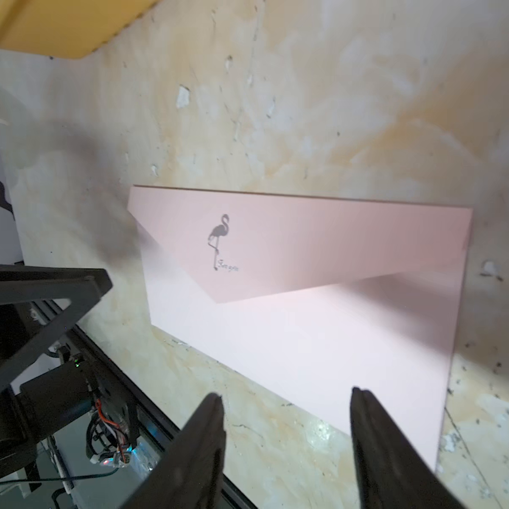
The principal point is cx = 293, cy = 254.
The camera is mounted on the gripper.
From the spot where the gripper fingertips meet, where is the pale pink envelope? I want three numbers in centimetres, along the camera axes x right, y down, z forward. 1.2, -2.9, 4.7
